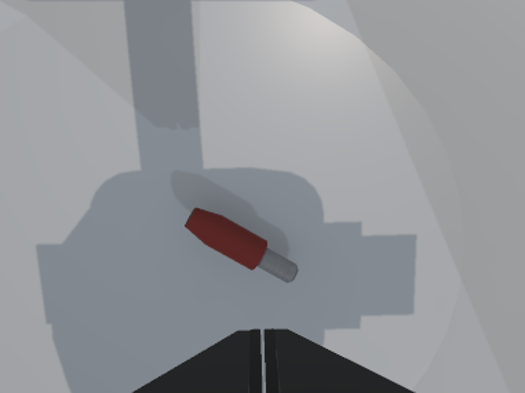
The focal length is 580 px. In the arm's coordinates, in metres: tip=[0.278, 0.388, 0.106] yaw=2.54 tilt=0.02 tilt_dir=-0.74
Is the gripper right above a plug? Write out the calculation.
Plug: pixel (239, 244)
Going straight down, the gripper lands at: (262, 276)
Offset right in the picture ≈ -0.006 m
Offset up in the picture ≈ 0.014 m
Picture right, in the arm's axes = (cos(yaw), sin(yaw)) = (cos(2.54), sin(2.54)) = (-0.824, 0.566)
Picture up, in the arm's axes = (-sin(yaw), cos(yaw)) = (-0.566, -0.824)
Move = offset right × picture right + offset up × picture up = -0.006 × (-0.824, 0.566) + 0.014 × (-0.566, -0.824) = (-0.003, -0.015) m
Goal = tip + move = (0.278, 0.388) + (-0.003, -0.015) = (0.275, 0.373) m
Length of the move = √((-0.003)² + (-0.015)²) = 0.015 m
Lined up (within 0.02 m)? 0.015 < 0.02, so yes
